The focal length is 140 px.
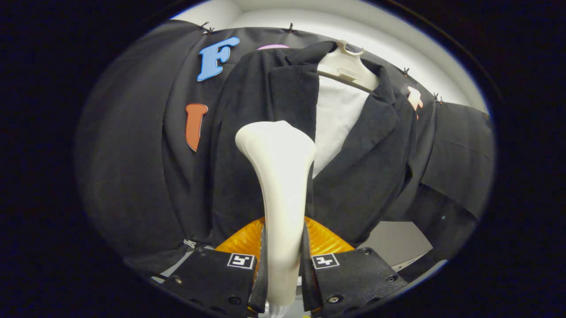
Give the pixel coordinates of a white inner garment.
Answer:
(336,119)

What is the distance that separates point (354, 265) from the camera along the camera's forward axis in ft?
0.173

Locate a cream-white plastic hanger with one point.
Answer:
(347, 66)

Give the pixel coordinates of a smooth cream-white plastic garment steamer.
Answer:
(281, 185)
